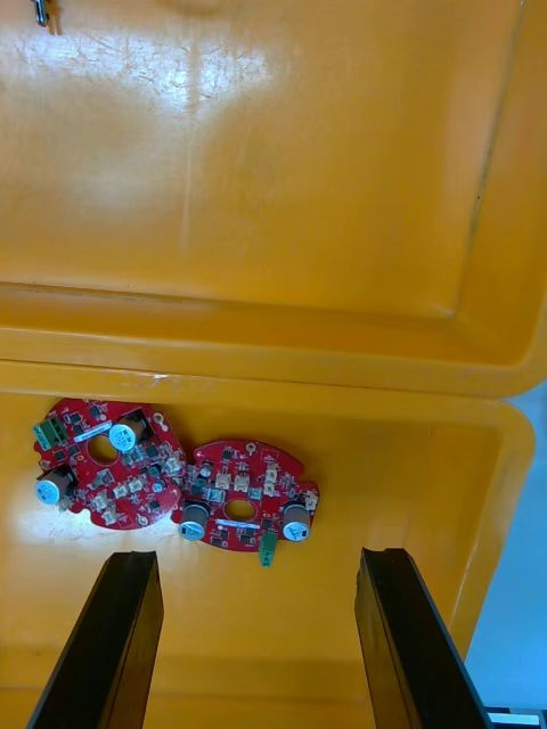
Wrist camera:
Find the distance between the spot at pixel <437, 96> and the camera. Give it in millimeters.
219 mm
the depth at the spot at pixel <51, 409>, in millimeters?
262 mm
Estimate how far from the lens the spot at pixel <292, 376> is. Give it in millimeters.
192 mm
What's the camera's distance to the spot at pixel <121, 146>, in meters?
0.223 m
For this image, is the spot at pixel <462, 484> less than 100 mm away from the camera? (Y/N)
N
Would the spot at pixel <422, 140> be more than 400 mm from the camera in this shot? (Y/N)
N
